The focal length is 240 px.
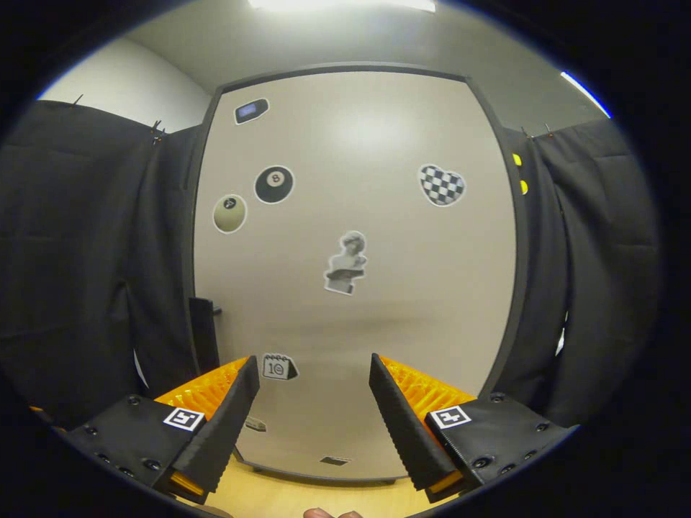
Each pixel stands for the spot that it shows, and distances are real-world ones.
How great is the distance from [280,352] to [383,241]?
17.1cm

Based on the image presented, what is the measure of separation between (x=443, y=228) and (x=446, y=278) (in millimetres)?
54

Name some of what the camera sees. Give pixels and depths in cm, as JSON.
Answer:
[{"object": "checkered heart", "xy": [441, 184], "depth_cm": 20.7}, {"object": "calendar page", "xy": [278, 366], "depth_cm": 22.6}, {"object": "bust", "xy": [347, 263], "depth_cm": 21.7}, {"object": "handle", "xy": [203, 335], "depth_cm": 19.2}, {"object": "door", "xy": [398, 302], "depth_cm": 21.3}, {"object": "eight ball", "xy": [273, 184], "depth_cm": 22.3}]

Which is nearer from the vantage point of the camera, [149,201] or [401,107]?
[401,107]

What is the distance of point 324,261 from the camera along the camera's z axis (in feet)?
0.716

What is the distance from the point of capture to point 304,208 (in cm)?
22.0

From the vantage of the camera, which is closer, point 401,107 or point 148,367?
point 401,107

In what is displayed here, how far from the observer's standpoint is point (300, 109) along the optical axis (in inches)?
8.65

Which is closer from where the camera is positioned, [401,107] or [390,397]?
[390,397]

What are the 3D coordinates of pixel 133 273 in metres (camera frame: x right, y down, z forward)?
(-0.827, 0.058, 0.620)

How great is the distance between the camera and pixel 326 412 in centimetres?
22.4

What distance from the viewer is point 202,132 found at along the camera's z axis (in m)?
0.235

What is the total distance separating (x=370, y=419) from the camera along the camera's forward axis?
220mm

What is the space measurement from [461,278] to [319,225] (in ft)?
0.496

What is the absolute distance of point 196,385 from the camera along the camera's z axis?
8.5 centimetres

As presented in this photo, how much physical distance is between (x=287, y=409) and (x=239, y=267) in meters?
0.213

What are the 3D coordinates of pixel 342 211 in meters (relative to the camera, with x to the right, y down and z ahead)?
(-0.002, -0.051, 0.217)

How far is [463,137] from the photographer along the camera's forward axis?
0.664 ft
